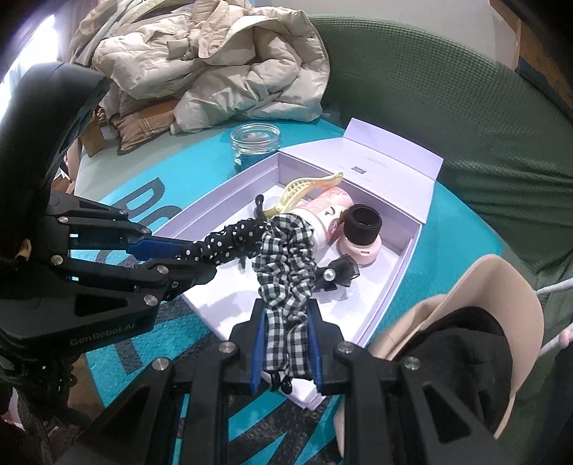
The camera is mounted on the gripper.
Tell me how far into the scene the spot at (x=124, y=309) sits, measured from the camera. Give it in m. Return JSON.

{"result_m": 0.070}

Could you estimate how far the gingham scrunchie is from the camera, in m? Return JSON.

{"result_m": 0.113}

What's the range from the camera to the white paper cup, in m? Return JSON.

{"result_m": null}

